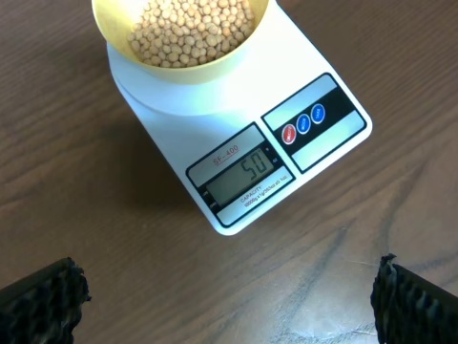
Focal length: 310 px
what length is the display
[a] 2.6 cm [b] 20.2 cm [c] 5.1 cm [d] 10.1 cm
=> [c] 5.1 cm
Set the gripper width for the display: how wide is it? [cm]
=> 2.1 cm.
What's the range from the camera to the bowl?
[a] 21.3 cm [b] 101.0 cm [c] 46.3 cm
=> [a] 21.3 cm
